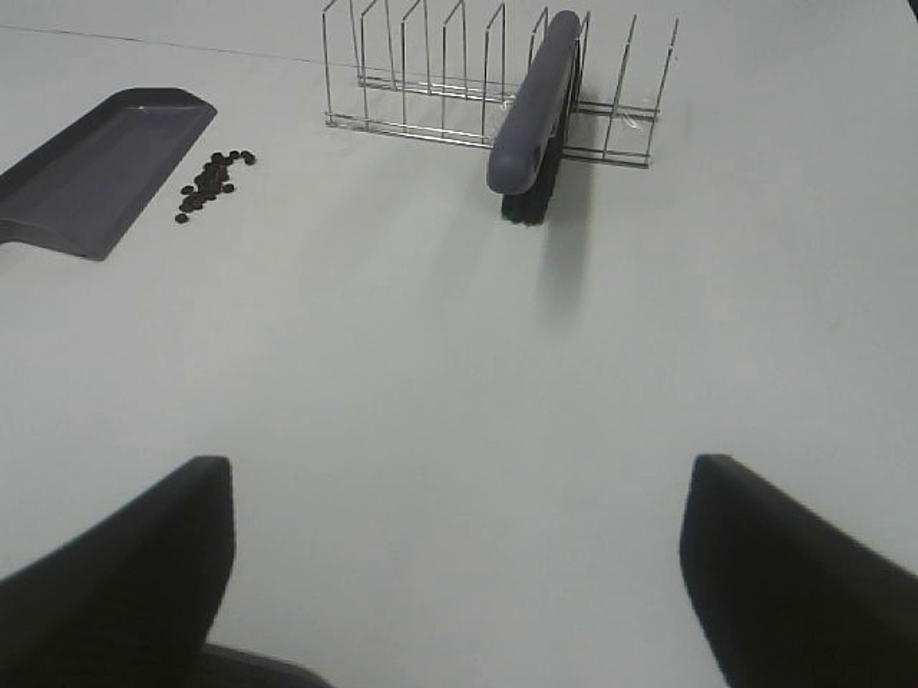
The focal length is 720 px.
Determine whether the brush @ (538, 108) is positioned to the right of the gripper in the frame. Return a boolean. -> True
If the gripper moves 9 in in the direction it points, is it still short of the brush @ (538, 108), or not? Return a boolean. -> True
